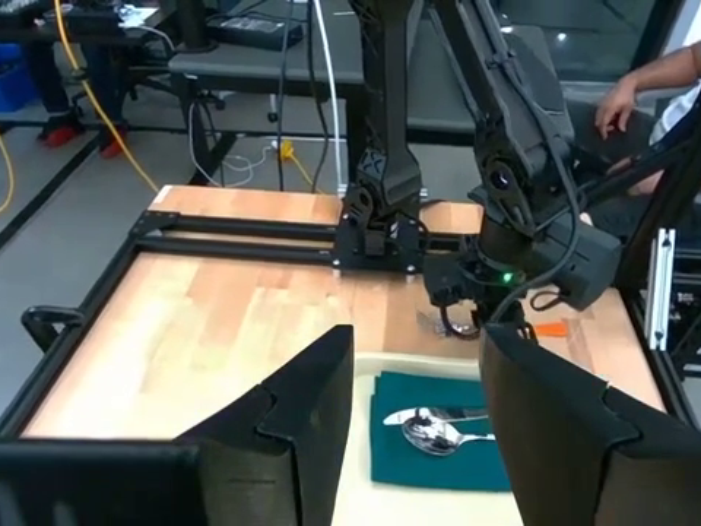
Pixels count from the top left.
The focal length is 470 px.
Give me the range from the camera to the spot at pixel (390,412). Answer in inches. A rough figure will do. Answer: Approximately 20 inches.
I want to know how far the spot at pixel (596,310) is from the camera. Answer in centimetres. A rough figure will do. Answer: The depth is 64 centimetres.
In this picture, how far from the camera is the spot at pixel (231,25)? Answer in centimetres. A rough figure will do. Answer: Roughly 95 centimetres.
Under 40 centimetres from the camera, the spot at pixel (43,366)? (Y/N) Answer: N
